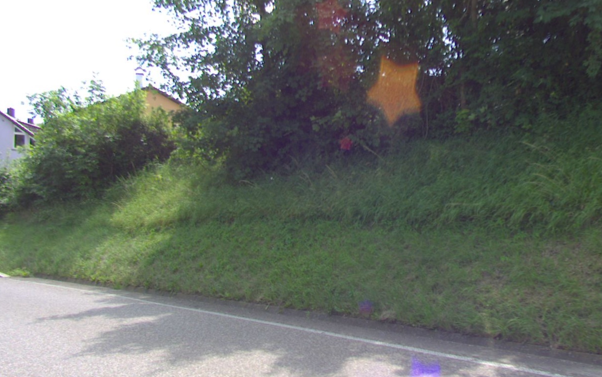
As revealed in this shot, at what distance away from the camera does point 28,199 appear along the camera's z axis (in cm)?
2083

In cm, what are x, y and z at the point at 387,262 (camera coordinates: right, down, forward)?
(144, 119, 811)

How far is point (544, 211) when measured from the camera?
714cm

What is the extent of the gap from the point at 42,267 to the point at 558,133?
14592mm

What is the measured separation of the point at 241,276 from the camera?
10.1 metres

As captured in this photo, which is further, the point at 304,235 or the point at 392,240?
the point at 304,235

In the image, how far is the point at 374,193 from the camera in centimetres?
983

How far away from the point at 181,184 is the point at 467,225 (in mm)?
10376

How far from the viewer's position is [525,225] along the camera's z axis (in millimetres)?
7221

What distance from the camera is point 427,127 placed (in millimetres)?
11368

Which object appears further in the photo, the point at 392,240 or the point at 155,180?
the point at 155,180

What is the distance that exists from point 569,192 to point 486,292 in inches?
79.1

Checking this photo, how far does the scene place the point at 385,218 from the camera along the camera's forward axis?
361 inches

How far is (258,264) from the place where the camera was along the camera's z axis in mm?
10076

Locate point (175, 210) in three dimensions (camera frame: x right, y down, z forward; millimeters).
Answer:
(-3329, 587, 13856)

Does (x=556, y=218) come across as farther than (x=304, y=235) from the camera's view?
No

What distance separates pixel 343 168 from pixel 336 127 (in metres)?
1.19

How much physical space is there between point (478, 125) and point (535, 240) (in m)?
4.44

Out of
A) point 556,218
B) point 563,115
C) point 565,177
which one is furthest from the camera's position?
point 563,115

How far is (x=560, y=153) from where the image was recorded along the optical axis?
805 cm

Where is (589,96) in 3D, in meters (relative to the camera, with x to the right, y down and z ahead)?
(5.61, -1.75, 9.32)

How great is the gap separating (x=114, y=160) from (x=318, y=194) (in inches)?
429

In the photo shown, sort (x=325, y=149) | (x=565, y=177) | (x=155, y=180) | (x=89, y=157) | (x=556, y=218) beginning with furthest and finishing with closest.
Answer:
(x=89, y=157), (x=155, y=180), (x=325, y=149), (x=565, y=177), (x=556, y=218)
